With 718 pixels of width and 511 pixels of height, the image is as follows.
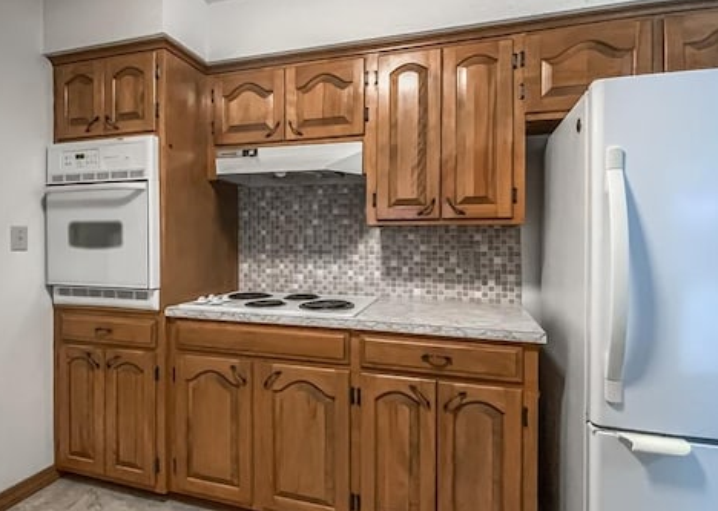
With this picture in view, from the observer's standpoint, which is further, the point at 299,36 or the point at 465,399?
the point at 299,36

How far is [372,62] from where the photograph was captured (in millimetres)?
2066

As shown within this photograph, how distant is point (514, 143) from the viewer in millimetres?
1949

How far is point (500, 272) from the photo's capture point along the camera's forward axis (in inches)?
90.1

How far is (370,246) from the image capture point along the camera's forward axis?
95.3 inches

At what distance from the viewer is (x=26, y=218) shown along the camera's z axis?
78.6 inches

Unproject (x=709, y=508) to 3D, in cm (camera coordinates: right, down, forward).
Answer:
(92, 67, 131)

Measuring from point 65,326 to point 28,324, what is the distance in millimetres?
163

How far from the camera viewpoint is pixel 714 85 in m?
1.27

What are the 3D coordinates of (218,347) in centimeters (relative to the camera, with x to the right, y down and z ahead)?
(-63, 41, 193)

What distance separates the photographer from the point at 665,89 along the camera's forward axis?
1.29 m

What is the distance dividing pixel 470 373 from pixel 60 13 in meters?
2.49

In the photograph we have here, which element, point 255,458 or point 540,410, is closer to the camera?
point 255,458

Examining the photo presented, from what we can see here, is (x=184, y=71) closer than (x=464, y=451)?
No

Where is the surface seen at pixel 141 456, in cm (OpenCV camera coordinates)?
(-102, 94, 201)

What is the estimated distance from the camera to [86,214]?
2009 millimetres

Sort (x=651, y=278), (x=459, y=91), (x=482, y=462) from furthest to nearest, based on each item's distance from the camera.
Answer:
(x=459, y=91), (x=482, y=462), (x=651, y=278)

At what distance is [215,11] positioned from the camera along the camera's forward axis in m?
2.22

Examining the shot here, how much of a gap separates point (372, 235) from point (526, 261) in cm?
77

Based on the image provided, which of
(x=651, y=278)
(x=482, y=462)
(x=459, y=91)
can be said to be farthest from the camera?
(x=459, y=91)

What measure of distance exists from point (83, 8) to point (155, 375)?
1785 millimetres

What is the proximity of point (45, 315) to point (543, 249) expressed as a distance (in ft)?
8.01

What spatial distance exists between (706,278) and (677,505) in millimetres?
621
